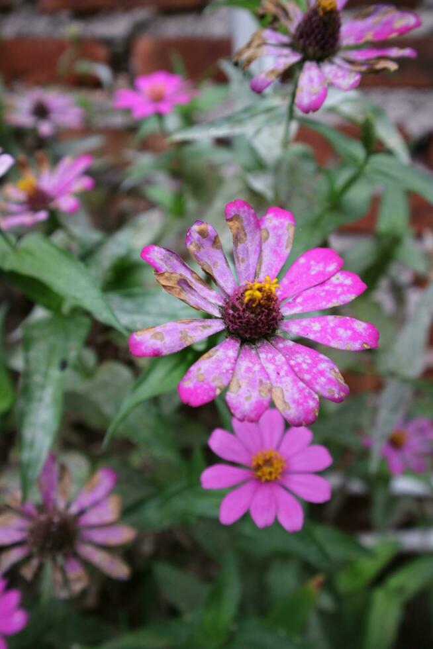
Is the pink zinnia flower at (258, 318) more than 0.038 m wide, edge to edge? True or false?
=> true
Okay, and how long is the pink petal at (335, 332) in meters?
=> 0.024 m
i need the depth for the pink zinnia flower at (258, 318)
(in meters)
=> 0.240 m
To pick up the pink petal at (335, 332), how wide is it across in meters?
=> 0.008 m
